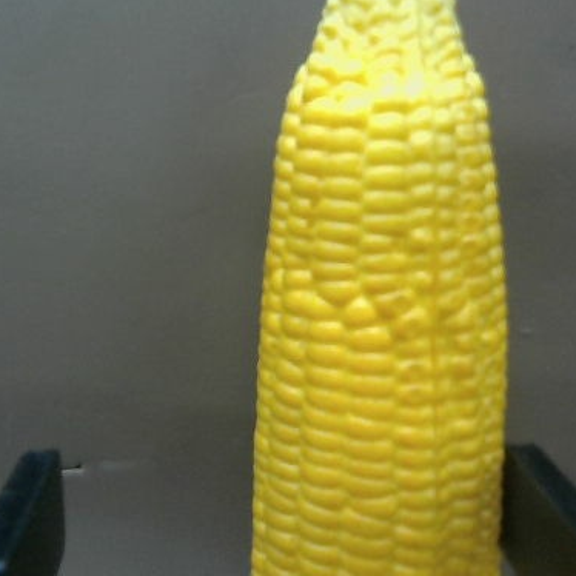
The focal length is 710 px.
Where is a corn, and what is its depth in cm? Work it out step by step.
Location: (384, 341)
Edges: (270, 232), (499, 239)
Apparent size = sqrt((499 - 270)^2 + (239 - 232)^2) = 229 px
Actual size: about 4.1 cm
Distance from the camera = focal length * actual size / apparent size = 710 * 4.1 / 229 = 12.7 cm
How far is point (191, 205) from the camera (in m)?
0.167
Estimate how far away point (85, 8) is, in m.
0.162
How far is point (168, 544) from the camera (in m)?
0.186
